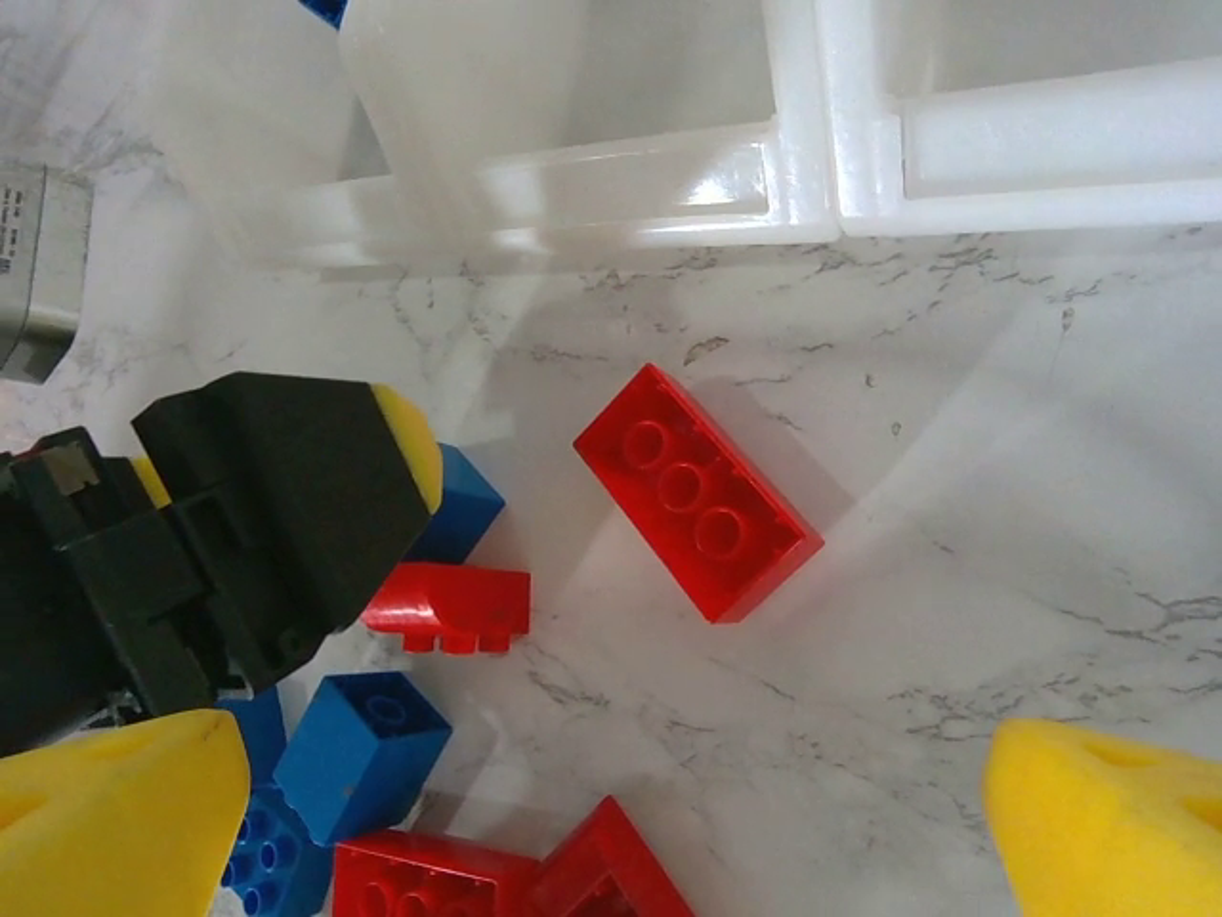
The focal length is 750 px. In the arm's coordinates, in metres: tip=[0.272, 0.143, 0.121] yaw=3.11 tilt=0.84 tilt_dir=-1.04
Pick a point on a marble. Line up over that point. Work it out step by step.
Marble: pixel (986, 411)
Where the gripper would land: (842, 707)
Offset right in the picture ~ 0.040 m
Offset up in the picture ~ 0.068 m
Picture right, in the arm's axes = (cos(yaw), sin(yaw)) = (cos(3.11), sin(3.11)) = (-1.000, 0.032)
Picture up, in the arm's axes = (-sin(yaw), cos(yaw)) = (-0.032, -1.000)
Move = offset right * picture right + offset up * picture up = 0.040 * (-1.000, 0.032) + 0.068 * (-0.032, -1.000) = (-0.042, -0.067) m
New position = tip + move = (0.272, 0.143) + (-0.042, -0.067) = (0.230, 0.076) m
Length of the move = sqrt((-0.042)**2 + (-0.067)**2) = 0.079 m
Lined up already (within 0.02 m)? 0.079 >= 0.02, so no
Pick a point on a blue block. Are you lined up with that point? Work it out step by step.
Blue block: pixel (367, 744)
Where the gripper would land: (842, 707)
Offset right in the picture ~ -0.129 m
Offset up in the picture ~ -0.014 m
Picture right, in the arm's axes = (cos(yaw), sin(yaw)) = (cos(3.11), sin(3.11)) = (-1.000, 0.032)
Picture up, in the arm's axes = (-sin(yaw), cos(yaw)) = (-0.032, -1.000)
Move = offset right * picture right + offset up * picture up = -0.129 * (-1.000, 0.032) + (-0.014) * (-0.032, -1.000) = (0.129, 0.010) m
New position = tip + move = (0.272, 0.143) + (0.129, 0.010) = (0.401, 0.153) m
Length of the move = sqrt(0.129**2 + 0.010**2) = 0.129 m
Lined up (within 0.02 m)? 0.129 >= 0.02, so no
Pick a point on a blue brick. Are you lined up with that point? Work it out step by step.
Blue brick: pixel (277, 870)
Where the gripper would land: (842, 707)
Offset right in the picture ~ -0.175 m
Offset up in the picture ~ -0.056 m
Picture right, in the arm's axes = (cos(yaw), sin(yaw)) = (cos(3.11), sin(3.11)) = (-1.000, 0.032)
Picture up, in the arm's axes = (-sin(yaw), cos(yaw)) = (-0.032, -1.000)
Move = offset right * picture right + offset up * picture up = -0.175 * (-1.000, 0.032) + (-0.056) * (-0.032, -1.000) = (0.177, 0.050) m
New position = tip + move = (0.272, 0.143) + (0.177, 0.050) = (0.449, 0.193) m
Length of the move = sqrt(0.177**2 + 0.050**2) = 0.184 m
Lined up (within 0.02 m)? 0.184 >= 0.02, so no
